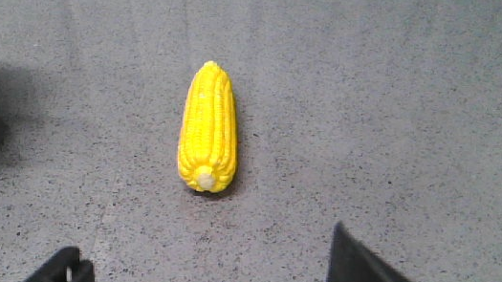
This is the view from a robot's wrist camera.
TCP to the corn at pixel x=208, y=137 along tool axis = 10 in
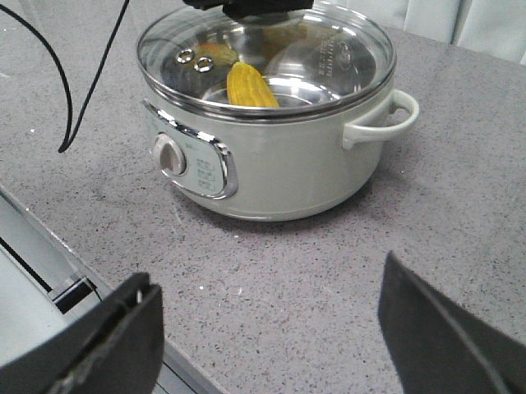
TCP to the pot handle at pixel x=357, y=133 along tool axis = 9 in
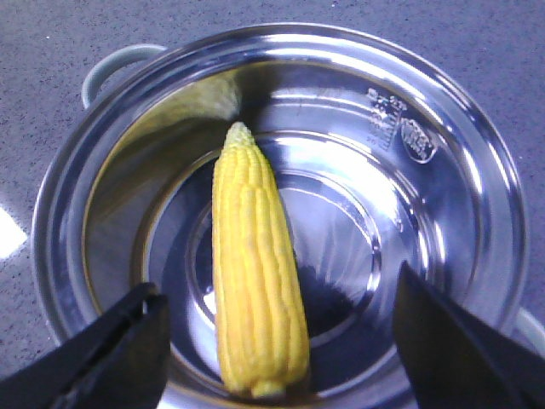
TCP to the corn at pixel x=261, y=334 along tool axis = 3 in
